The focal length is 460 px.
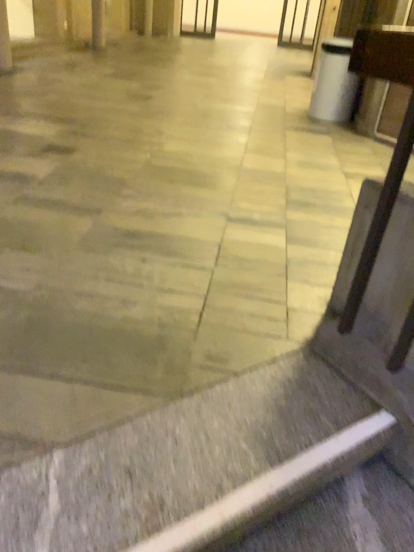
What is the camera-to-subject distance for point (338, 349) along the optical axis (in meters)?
1.45

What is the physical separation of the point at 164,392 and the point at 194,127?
3.11 meters

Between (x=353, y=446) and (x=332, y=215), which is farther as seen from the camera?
(x=332, y=215)

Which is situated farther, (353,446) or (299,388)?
(299,388)

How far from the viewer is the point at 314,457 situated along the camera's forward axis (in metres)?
1.15

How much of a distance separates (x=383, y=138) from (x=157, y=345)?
11.2 feet

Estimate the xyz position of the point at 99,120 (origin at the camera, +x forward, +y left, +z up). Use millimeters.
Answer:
(3881, 899, 1254)

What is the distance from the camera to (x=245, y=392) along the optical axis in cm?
132

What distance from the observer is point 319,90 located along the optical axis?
4.75m

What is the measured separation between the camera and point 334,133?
433cm

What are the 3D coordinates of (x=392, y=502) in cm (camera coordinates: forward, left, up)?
(125, -50, -63)

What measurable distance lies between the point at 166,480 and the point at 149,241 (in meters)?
1.18

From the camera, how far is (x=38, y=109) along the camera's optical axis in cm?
406

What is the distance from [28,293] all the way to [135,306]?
0.38m

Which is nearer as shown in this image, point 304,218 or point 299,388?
point 299,388

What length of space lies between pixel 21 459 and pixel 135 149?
101 inches

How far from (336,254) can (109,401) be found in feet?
4.38

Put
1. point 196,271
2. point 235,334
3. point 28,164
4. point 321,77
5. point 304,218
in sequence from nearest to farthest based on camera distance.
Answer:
point 235,334, point 196,271, point 304,218, point 28,164, point 321,77

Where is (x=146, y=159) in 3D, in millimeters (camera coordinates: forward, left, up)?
(3082, 397, 737)

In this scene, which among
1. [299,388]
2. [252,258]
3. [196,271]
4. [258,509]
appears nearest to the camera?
[258,509]

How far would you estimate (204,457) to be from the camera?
1.12m

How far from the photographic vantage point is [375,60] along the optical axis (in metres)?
1.16

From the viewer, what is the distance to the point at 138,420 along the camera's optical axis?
1200 millimetres
